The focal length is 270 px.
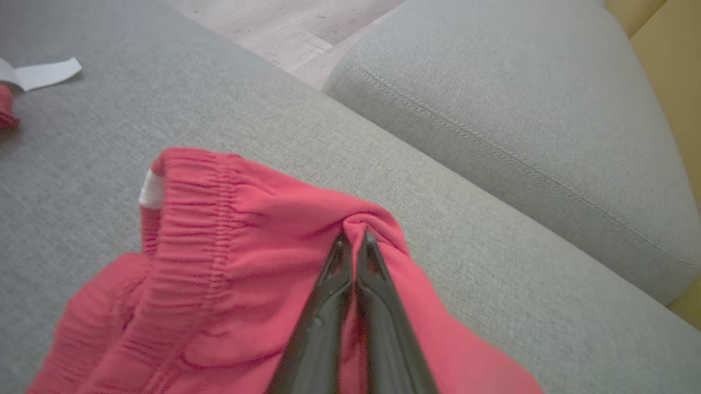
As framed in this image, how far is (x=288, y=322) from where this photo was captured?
0.086 meters

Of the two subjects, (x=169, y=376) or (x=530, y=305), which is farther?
(x=530, y=305)

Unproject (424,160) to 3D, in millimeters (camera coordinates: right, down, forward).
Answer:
(58, -46, 211)

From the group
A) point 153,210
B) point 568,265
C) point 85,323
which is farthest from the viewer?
point 568,265

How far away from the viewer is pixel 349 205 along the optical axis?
0.098 meters

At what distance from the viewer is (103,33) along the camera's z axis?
0.194 metres

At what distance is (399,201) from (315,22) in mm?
1147

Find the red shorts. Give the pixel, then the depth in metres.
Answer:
[240, 262], 0.081 metres

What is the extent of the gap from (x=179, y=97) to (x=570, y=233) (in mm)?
417

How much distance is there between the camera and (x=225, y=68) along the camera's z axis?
20.6 centimetres

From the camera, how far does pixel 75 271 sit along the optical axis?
0.350ft

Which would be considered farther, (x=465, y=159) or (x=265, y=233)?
(x=465, y=159)

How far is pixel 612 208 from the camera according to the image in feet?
0.996

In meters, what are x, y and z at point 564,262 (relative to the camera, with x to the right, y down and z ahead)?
(0.151, 0.030, 0.188)

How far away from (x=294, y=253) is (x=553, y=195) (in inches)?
13.48

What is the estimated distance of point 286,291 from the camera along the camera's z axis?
88 millimetres

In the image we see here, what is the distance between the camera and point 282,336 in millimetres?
84

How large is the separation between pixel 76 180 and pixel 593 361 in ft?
0.941
